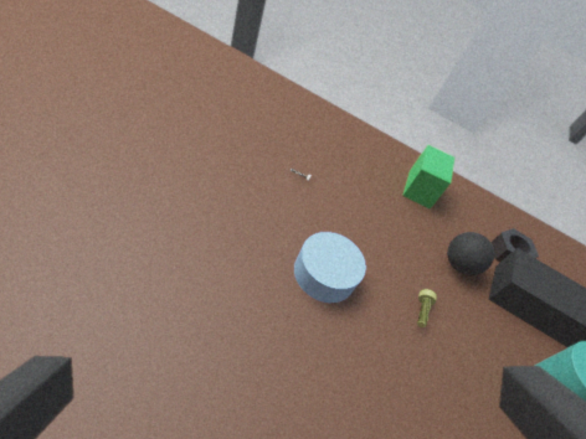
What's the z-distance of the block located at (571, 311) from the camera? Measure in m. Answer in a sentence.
The camera depth at the block located at (571, 311) is 0.372 m.
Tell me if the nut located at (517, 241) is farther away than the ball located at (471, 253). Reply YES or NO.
YES
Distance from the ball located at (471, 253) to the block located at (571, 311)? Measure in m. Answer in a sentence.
The distance of the block located at (571, 311) from the ball located at (471, 253) is about 0.102 m.
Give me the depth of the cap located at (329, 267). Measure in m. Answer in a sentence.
By my estimate, the cap located at (329, 267) is 0.341 m from the camera.
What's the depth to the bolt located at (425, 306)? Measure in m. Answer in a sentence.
The camera depth at the bolt located at (425, 306) is 0.360 m.
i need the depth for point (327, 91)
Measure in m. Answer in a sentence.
In this image, the depth of point (327, 91) is roughly 2.339 m.
